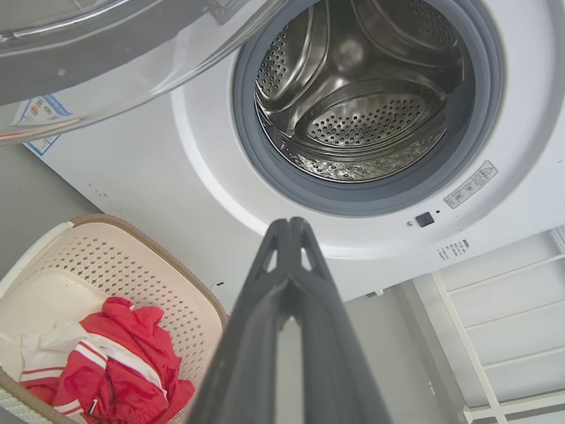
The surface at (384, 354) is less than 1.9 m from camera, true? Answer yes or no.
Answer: yes
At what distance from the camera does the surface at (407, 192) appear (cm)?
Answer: ~49.7 cm
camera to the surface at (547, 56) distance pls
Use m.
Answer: ~0.354 m
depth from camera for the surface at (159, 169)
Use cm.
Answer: ~52.3 cm
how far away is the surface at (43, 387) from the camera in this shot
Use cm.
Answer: ~39.2 cm
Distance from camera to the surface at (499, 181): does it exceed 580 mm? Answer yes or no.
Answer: no
